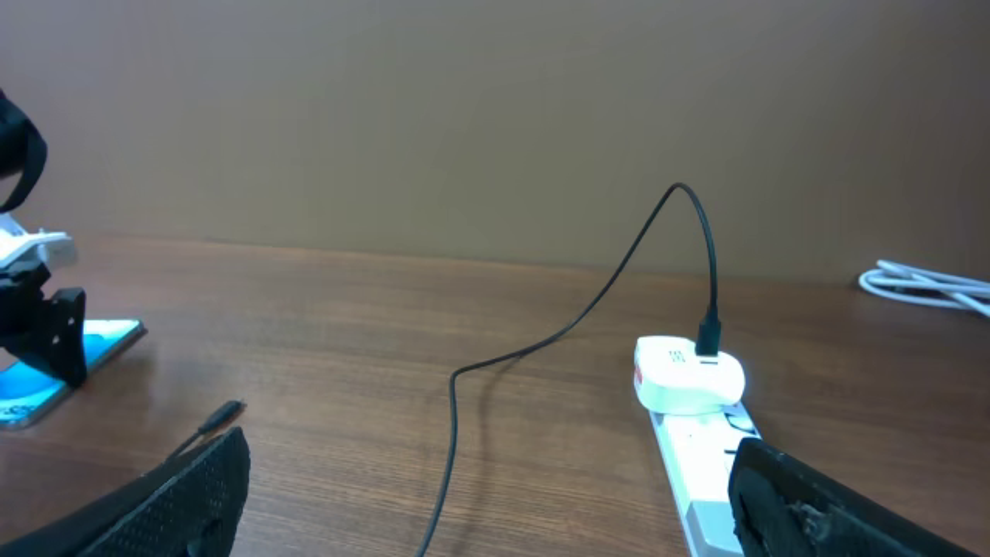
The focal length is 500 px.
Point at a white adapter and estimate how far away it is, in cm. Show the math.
Position in the image: (689, 384)
Edges: (662, 453), (755, 430)
Apparent span = √((755 - 662)² + (453 - 430)²) = 96 px
Real span ≈ 6.5 cm
Distance = focal length · real span / apparent span = 500 · 6.5 / 96 = 33.9 cm
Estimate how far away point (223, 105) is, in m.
0.619
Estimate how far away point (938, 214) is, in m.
0.535
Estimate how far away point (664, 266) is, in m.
0.612
